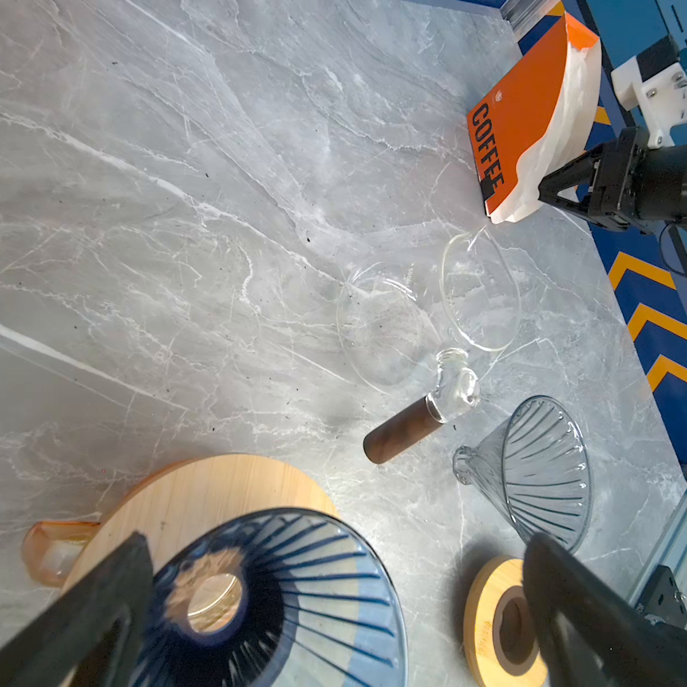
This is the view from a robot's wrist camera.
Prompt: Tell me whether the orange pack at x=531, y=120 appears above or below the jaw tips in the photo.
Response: Above

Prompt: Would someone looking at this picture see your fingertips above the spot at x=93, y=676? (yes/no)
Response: Yes

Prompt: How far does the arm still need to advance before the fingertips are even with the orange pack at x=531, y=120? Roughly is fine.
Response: 377 mm

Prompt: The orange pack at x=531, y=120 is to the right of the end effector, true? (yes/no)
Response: Yes

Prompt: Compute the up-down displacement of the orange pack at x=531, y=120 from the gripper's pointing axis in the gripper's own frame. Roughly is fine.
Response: Up 96 mm

